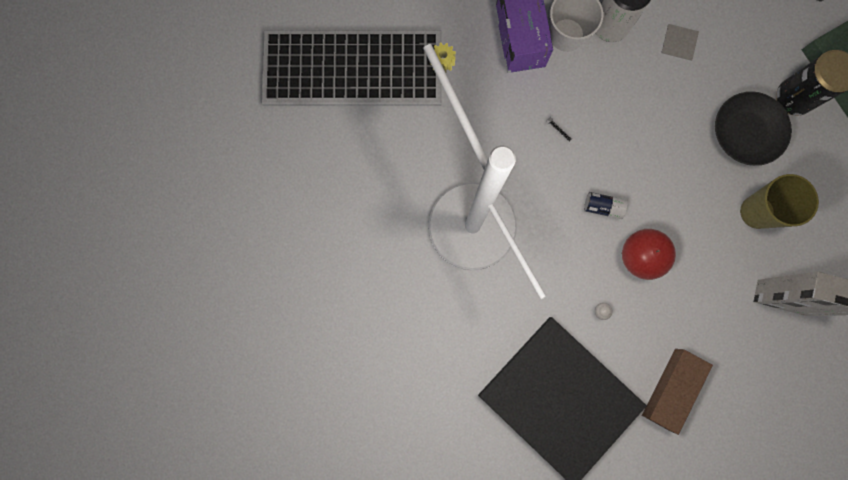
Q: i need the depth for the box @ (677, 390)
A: About 1.016 meters
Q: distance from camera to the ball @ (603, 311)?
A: About 1.046 meters
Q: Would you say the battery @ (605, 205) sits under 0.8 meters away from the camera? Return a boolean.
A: False
